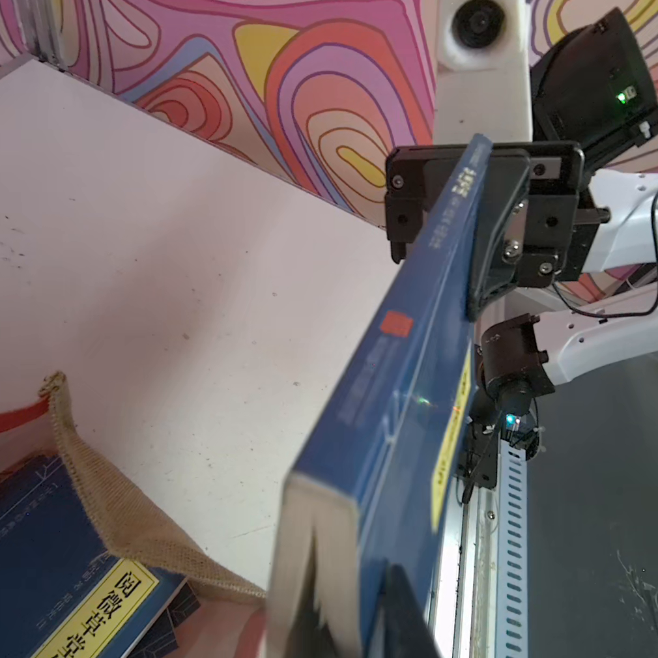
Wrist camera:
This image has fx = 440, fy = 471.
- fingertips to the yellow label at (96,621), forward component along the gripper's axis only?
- It's 10.9 centimeters.
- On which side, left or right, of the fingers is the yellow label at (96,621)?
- Looks like left.
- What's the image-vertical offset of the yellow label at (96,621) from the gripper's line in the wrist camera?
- 17.8 centimeters down.
